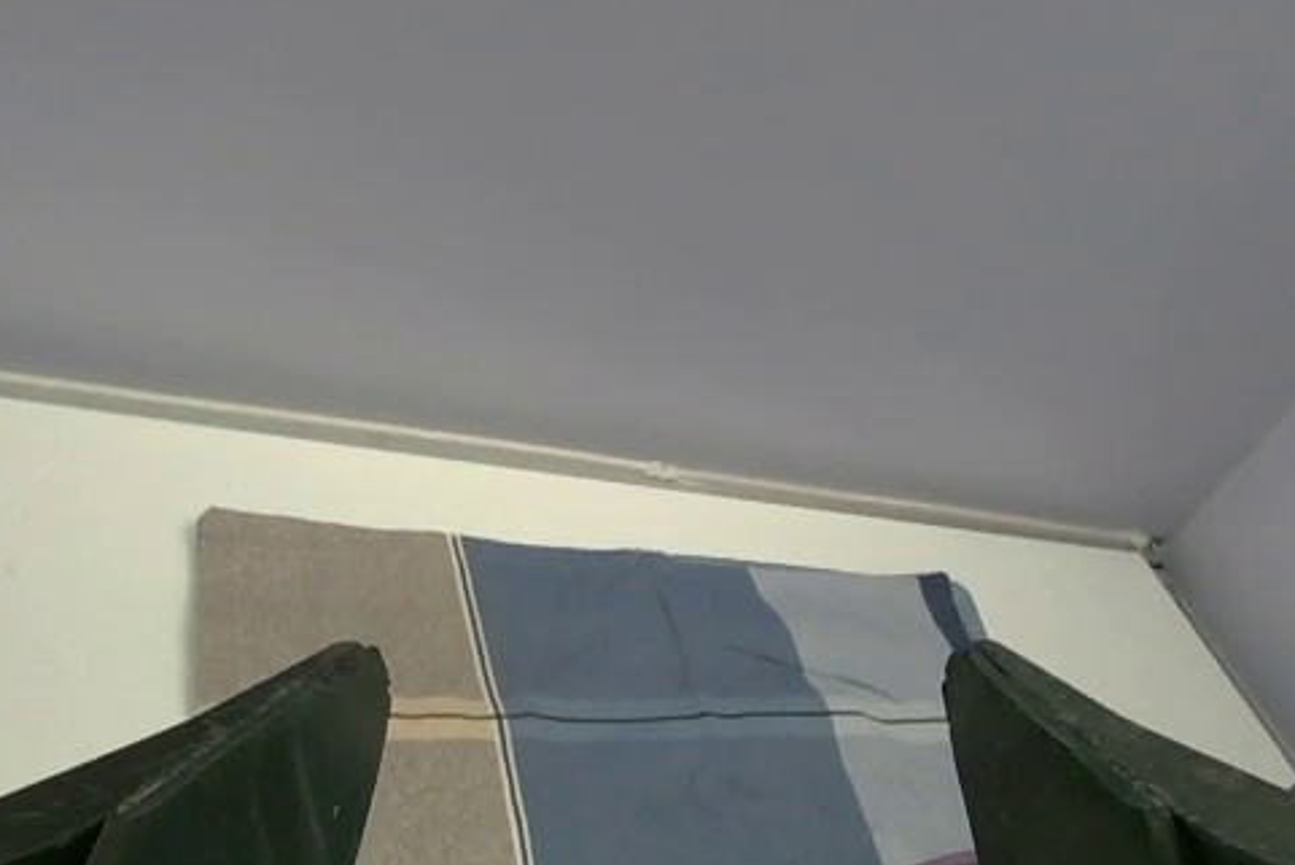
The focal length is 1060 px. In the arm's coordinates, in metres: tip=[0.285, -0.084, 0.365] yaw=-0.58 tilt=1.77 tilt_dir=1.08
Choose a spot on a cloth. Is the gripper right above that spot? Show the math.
Cloth: at (655, 753)
Spot straight below the gripper: below the image
Error right in the image ≈ 0.107 m
Error up in the image ≈ 0.278 m
Image right, in the arm's axes = (cos(yaw), sin(yaw)) = (cos(-0.58), sin(-0.58)) = (0.836, -0.548)
Image up, in the arm's axes = (-sin(yaw), cos(yaw)) = (0.548, 0.836)
Move = error right × image right + error up × image up = 0.107 × (0.836, -0.548) + 0.278 × (0.548, 0.836) = (0.242, 0.174) m
Target = tip + move = (0.285, -0.084) + (0.242, 0.174) = (0.527, 0.090) m
Distance to move = √(0.242² + 0.174²) = 0.298 m
Lined up (within 0.02 m)? 0.298 ≥ 0.02, so no
